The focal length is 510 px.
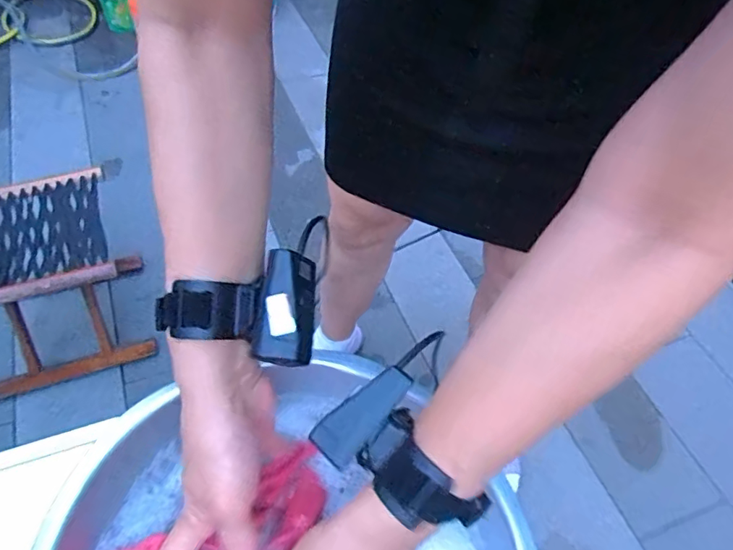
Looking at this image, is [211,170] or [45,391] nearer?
[211,170]

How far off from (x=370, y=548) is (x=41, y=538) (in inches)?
8.04

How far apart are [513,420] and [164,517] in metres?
0.275

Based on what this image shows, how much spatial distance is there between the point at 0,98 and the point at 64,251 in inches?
44.77

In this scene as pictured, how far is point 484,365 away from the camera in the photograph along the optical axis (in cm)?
28.2

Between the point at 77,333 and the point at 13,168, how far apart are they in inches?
25.18

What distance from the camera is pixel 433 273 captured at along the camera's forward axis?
1328 millimetres

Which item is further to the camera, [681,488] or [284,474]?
[681,488]

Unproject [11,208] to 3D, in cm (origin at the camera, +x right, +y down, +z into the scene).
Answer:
(-65.2, -12.2, 90.2)

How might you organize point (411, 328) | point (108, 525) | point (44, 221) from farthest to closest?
point (411, 328) > point (44, 221) > point (108, 525)

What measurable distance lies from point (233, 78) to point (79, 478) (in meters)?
0.280

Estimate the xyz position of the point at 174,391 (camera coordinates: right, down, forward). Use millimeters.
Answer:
(-146, 89, 380)

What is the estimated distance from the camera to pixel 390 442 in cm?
30.2

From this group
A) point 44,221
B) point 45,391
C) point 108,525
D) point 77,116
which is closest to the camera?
point 108,525

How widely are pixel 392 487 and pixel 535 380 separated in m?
0.098

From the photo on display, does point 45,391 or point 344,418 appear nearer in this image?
point 344,418

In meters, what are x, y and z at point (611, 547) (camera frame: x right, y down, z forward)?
(0.443, 0.495, 0.960)

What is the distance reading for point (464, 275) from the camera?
1.341m

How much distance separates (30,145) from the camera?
4.955 feet

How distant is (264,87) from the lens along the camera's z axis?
32.6 cm

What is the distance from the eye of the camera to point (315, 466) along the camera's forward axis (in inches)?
15.66

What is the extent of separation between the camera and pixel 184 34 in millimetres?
289

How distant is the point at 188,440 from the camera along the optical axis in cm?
30.7
